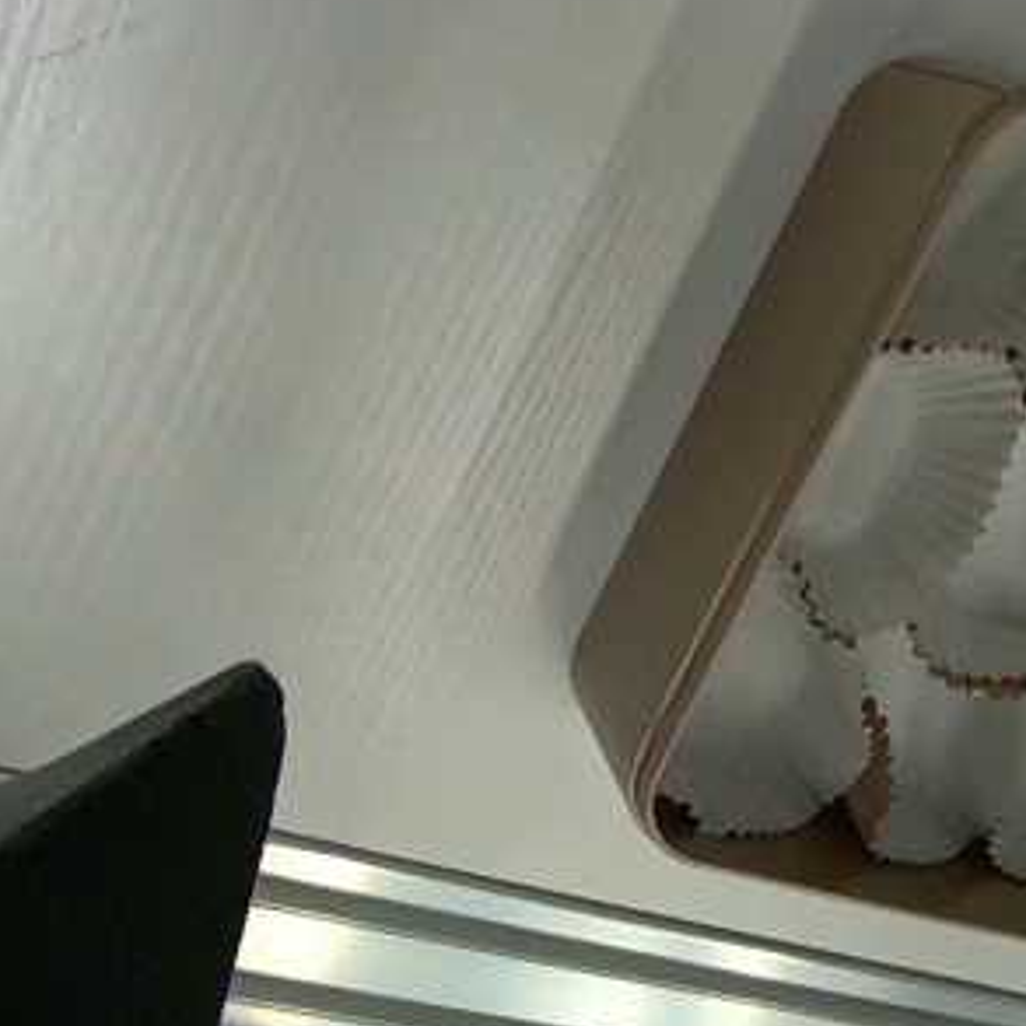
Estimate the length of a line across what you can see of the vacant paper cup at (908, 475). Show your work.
True size ≈ 7.3 cm
Edges: (833, 627), (971, 351)
Apparent size = √((971 - 833)² + (627 - 351)²) = 309 px
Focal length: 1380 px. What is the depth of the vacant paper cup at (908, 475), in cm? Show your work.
Depth = focal length · true size / apparent size = 1380 · 7.3 / 309 = 32.6 cm
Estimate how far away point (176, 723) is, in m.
0.124
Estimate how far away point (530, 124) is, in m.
0.291
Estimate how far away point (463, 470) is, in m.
0.317
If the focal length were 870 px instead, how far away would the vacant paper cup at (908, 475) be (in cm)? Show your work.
Depth = focal length · true size / apparent size = 870 · 7.3 / 309 = 20.6 cm
